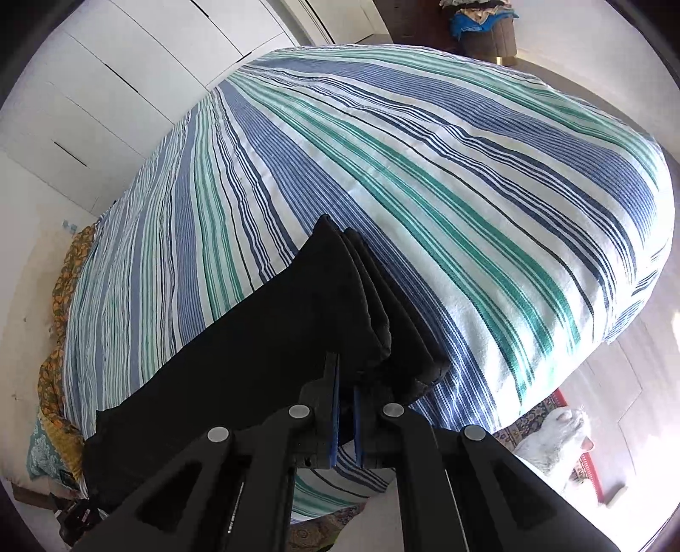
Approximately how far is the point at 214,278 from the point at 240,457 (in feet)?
0.847

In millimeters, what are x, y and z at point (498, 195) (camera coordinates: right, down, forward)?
(115, -70, 162)

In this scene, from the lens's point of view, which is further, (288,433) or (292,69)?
(292,69)

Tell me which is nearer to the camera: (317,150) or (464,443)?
(464,443)

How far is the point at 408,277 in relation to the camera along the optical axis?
0.174 metres

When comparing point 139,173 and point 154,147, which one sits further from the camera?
point 154,147

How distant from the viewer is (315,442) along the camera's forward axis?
0.071 metres

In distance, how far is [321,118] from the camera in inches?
12.45

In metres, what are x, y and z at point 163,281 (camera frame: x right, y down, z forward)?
(-0.294, -0.015, 0.354)

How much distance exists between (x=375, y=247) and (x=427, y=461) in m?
0.162

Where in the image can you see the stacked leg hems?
(374, 306)

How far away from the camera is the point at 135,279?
43.5 centimetres

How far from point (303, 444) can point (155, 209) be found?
69.8 centimetres

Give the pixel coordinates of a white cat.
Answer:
(552,445)

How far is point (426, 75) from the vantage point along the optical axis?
263 millimetres

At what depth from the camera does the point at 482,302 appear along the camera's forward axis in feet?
0.469

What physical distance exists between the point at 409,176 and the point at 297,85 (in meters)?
0.415

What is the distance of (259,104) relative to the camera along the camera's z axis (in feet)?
1.537

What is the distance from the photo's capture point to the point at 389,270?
0.184 meters

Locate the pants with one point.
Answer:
(272, 348)
